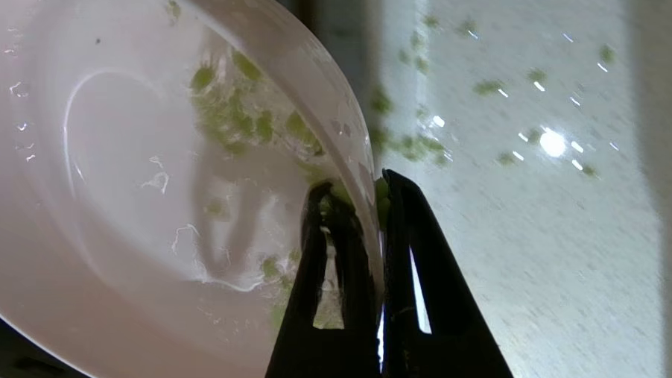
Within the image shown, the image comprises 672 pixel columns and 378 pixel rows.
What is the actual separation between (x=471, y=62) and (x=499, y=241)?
125mm

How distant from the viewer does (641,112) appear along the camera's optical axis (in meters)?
0.272

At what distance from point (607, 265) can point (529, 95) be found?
0.417ft

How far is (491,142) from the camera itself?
31.0 cm

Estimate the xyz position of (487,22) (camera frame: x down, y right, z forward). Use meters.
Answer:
(-0.094, 0.086, 0.279)

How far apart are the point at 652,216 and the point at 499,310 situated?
12.1 centimetres

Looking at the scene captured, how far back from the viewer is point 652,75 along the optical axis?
26.2cm

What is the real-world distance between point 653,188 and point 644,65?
7.4 cm

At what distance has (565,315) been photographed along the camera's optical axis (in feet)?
1.134

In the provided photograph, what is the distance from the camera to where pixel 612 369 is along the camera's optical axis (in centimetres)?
35.3

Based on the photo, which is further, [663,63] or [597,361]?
[597,361]

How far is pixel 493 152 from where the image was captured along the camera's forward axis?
1.026 feet

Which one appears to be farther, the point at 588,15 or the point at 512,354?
the point at 512,354

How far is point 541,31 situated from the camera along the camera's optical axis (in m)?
0.272

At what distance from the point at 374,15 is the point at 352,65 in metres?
0.033

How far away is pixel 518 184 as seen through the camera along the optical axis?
316 mm

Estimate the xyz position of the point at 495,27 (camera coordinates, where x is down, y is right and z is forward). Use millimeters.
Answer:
(-91, 90, 279)

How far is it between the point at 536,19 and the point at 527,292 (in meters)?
0.187

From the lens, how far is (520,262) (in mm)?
338

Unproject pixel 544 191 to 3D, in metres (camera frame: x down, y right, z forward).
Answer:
(0.002, 0.133, 0.312)
